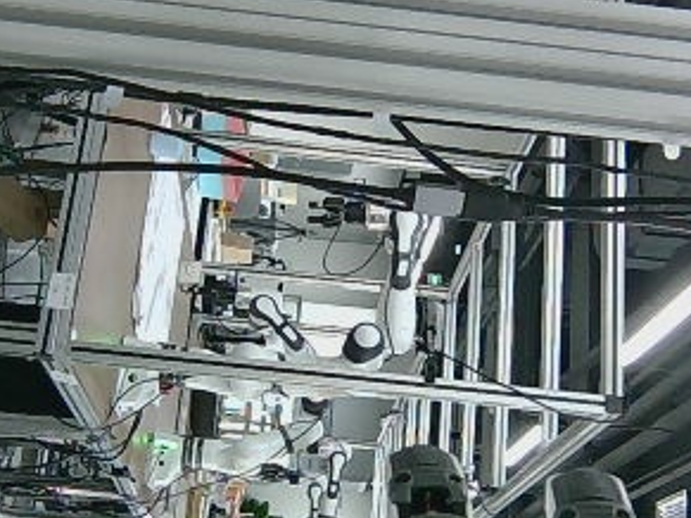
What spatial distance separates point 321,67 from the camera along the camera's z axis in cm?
52.4

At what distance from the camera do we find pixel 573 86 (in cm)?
53.3

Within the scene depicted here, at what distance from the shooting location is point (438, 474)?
234 millimetres

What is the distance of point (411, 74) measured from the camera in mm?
526

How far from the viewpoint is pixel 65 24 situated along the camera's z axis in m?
0.528

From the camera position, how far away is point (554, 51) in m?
0.533

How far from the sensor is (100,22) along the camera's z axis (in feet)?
1.727

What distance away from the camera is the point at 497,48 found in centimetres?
53.1

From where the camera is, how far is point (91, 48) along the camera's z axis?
0.522 metres
